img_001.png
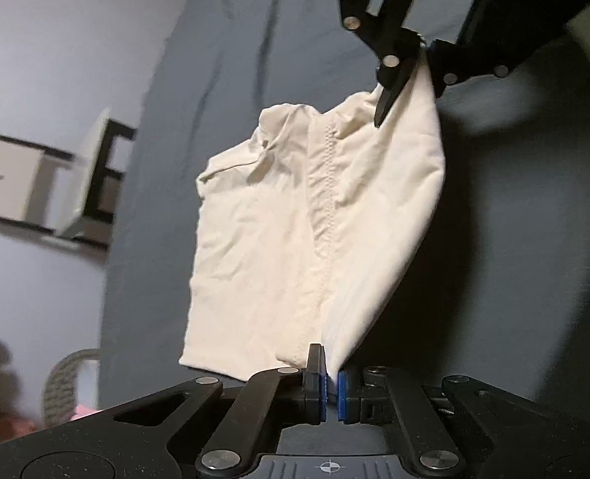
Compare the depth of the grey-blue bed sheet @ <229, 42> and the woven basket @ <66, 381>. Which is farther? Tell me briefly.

Looks like the woven basket.

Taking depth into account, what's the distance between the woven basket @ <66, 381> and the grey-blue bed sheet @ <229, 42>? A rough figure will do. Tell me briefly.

They're about 141 centimeters apart.

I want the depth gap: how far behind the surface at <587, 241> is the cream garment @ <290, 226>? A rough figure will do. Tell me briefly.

My estimate is 12 centimeters.

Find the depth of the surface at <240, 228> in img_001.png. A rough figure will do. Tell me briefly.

Roughly 31 centimeters.

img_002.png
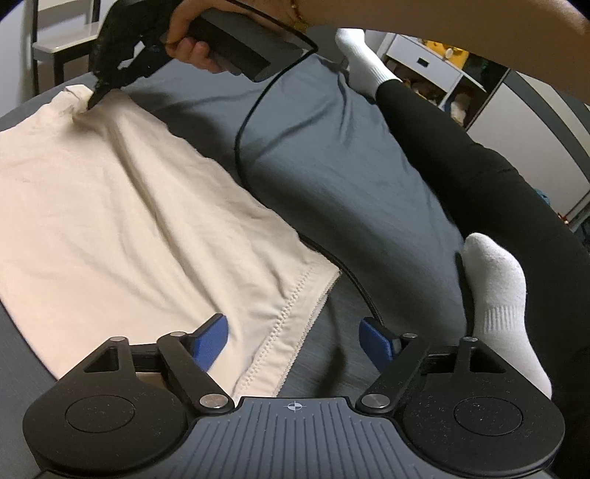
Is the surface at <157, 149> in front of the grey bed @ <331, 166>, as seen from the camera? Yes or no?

Yes

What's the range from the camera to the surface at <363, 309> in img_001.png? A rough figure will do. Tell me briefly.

Its depth is about 15 centimeters.

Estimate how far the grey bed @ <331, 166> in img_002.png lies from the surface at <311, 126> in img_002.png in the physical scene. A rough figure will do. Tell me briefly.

Straight line: 8 centimeters.

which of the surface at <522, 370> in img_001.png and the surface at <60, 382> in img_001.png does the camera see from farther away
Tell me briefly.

The surface at <60, 382> in img_001.png is further away.

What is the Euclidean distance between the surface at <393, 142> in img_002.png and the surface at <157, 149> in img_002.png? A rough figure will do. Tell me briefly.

About 36 centimeters, straight-line.

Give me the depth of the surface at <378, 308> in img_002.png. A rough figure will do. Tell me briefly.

Maybe 20 centimeters.

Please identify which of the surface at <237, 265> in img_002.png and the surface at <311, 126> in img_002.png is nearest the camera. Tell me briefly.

The surface at <237, 265> in img_002.png sits closer.

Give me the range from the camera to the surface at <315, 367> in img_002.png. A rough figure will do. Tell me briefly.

Approximately 16 centimeters.

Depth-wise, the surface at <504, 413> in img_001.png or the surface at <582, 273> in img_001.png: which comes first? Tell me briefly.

Pretty sure it's the surface at <504, 413> in img_001.png.

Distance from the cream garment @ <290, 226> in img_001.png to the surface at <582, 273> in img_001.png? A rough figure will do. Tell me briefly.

Roughly 20 centimeters.

